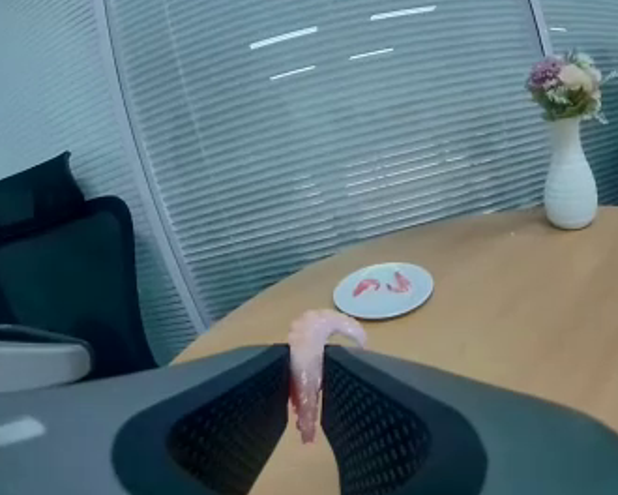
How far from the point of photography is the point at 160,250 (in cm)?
69.3

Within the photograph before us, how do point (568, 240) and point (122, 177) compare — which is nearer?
point (568, 240)

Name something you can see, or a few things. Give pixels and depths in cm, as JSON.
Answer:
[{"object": "plate", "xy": [384, 287], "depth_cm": 42.9}]

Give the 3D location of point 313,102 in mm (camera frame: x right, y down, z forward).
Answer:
(11, -322, 576)

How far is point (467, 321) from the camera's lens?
1.098ft

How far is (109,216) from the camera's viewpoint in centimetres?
57.6

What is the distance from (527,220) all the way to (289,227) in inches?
21.05

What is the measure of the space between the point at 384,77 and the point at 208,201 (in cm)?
50.9

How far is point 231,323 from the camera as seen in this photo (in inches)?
17.57

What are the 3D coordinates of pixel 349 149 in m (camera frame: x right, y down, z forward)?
(0.093, -0.222, 0.612)

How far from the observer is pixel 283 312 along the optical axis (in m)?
0.452

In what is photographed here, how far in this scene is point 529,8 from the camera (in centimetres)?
45.5

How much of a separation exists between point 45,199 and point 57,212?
44 millimetres

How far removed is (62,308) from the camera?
0.563 m

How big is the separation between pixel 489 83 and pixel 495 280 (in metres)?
0.490

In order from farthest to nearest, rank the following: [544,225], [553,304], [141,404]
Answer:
[544,225], [553,304], [141,404]

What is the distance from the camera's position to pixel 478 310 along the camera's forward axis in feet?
1.132

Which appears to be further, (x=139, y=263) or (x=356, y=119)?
(x=139, y=263)
